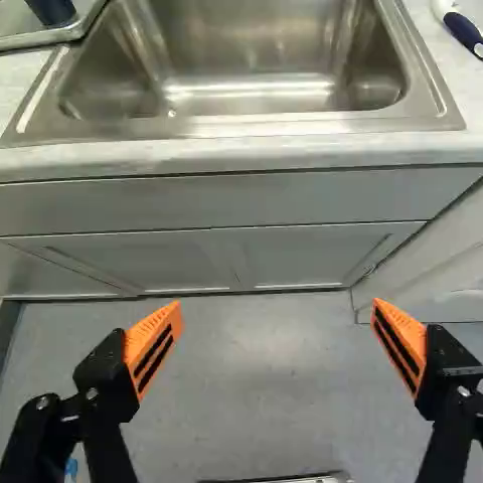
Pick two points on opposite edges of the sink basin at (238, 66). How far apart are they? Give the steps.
Physical size ≈ 61.1 cm
Opposite edges: (41, 74), (429, 59)
Size in pixels = √((429 − 41)² + (74 − 59)²) = 388 px
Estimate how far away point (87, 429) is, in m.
0.091
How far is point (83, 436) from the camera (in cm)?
8.9
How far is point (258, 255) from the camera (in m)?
0.646
